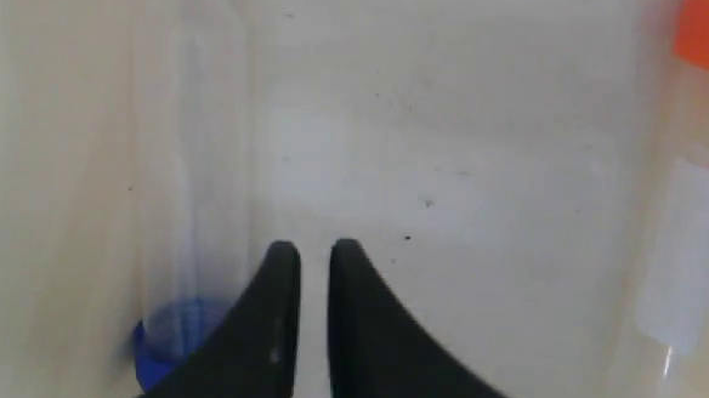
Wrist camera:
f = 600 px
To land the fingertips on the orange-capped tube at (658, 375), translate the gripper 8.7 centimetres right, 4.1 centimetres down and 1.9 centimetres forward.
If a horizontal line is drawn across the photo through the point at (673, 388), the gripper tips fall above it.
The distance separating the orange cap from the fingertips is 9.1 centimetres.
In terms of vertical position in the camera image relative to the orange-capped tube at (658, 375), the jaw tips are further up.
